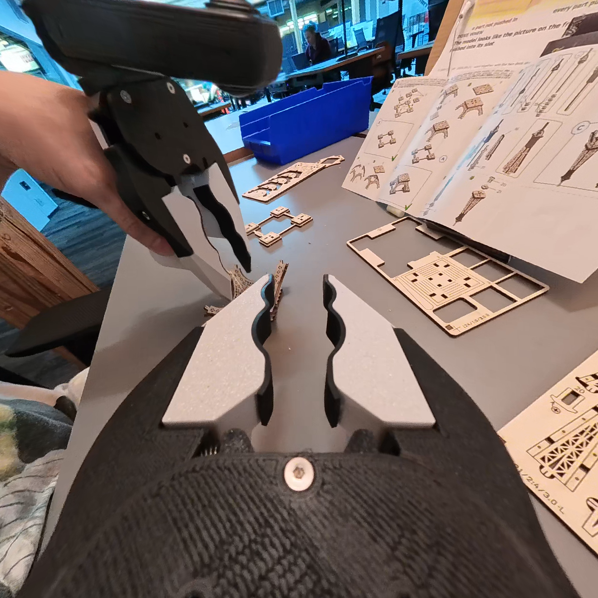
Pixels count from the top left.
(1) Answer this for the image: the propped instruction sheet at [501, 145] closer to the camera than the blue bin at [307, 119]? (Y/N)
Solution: Y
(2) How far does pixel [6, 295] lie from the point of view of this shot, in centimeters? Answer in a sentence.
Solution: From where the picture was taken, pixel [6, 295] is about 68.5 cm away.
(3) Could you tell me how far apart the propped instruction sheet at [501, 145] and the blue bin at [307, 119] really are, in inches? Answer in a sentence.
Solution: As the crow flies, the propped instruction sheet at [501, 145] to the blue bin at [307, 119] is 18.0 in.
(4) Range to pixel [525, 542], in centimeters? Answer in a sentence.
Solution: Looking through the camera, pixel [525, 542] is about 4.4 cm away.
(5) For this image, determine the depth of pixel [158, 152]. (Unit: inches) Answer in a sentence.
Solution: The distance between the lens and pixel [158, 152] is 6.1 in.
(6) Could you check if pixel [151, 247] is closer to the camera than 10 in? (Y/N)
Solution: Y
